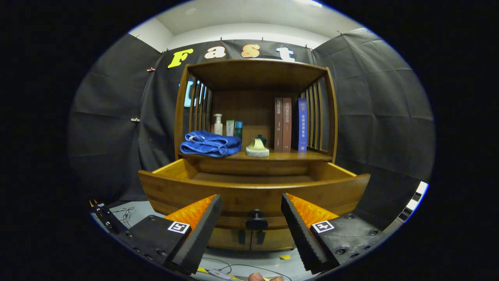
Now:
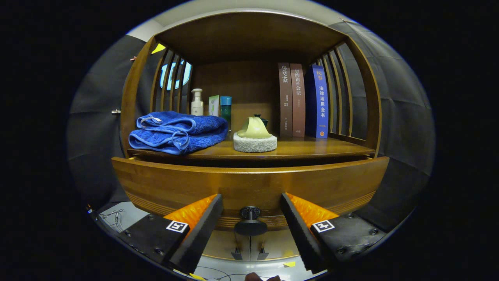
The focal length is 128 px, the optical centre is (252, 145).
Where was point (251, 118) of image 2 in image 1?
[255, 139]
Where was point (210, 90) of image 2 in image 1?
[226, 113]
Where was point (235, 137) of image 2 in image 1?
[247, 149]
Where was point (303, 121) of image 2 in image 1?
[289, 140]
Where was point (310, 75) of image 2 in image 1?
[296, 107]
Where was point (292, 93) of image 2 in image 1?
[283, 121]
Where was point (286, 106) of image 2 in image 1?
[278, 130]
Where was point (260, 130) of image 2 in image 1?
[260, 146]
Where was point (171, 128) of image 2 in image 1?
[213, 143]
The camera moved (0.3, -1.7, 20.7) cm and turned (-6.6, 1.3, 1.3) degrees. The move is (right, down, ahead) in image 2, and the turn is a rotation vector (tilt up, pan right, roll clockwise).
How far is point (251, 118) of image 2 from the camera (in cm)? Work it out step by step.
In image 1: (255, 139)
Lens distortion: small
With the camera's turn undone = (255, 139) rotated by (6.6, -1.3, -1.3) degrees = (252, 124)
Disparity in y = 124 - 118 = 6 px, too small to triangulate
Depth by eye ~ 22.6 cm
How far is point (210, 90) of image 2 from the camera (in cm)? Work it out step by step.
In image 1: (226, 113)
Lens distortion: too large to triangulate
Depth by eye ~ 47.9 cm
